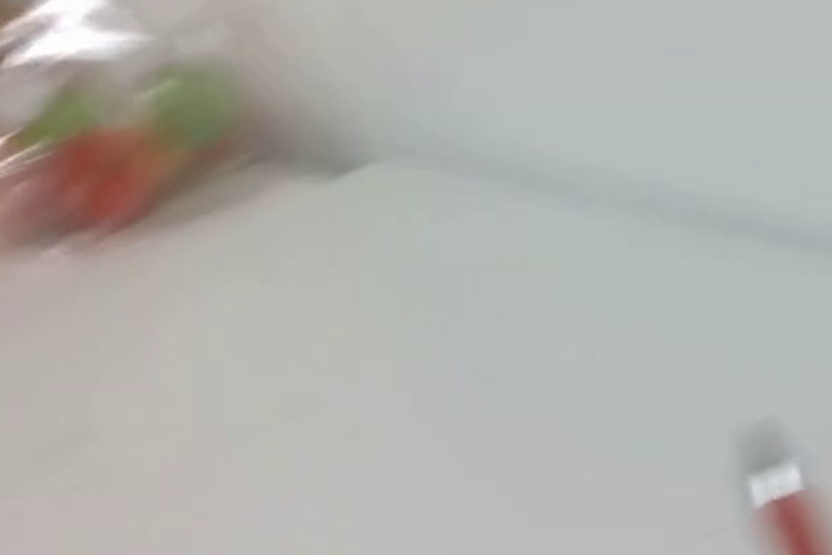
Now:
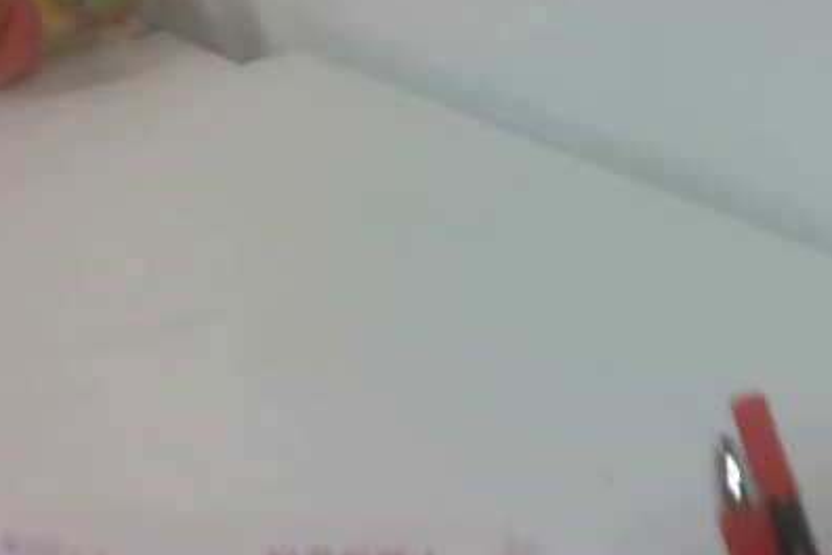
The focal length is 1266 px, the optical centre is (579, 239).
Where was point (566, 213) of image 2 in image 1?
[660, 274]
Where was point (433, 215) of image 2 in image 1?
[528, 293]
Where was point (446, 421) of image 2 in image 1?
[542, 489]
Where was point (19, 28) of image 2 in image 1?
[132, 170]
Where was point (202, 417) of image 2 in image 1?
[301, 511]
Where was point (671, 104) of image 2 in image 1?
[750, 147]
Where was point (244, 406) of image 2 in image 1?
[342, 496]
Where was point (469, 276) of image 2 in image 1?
[564, 346]
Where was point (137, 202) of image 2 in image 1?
[244, 317]
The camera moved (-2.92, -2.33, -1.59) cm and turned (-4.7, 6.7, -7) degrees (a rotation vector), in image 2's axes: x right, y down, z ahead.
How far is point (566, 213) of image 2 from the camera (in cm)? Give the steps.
Match in image 1: (660, 274)
Lens distortion: small
Without the rotation = (660, 274) rotated by (4.7, -6.7, 7) degrees = (514, 171)
Shift in x = 514 − 566 = -52 px
Pixels from centre = 514 − 579 = -65 px
Depth = (focal length × move right − pixels from centre × move ahead) ÷ shift = (1266 × (-2.92) − (-65) × (-1.59)) ÷ (-52) = (-3696.72 − 103.35) ÷ (-52) = -3800.07 ÷ (-52) = 73.1 cm
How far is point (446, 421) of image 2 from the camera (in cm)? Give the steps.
Match in image 1: (542, 489)
Lens distortion: small
Without the rotation = (542, 489) rotated by (4.7, -6.7, 7) degrees = (370, 370)
Shift in x = 370 − 446 = -76 px
Pixels from centre = 370 − 579 = -209 px
Depth = (focal length × move right − pixels from centre × move ahead) ÷ shift = (1266 × (-2.92) − (-209) × (-1.59)) ÷ (-76) = (-3696.72 − 332.31) ÷ (-76) = -4029.03 ÷ (-76) = 53.0 cm
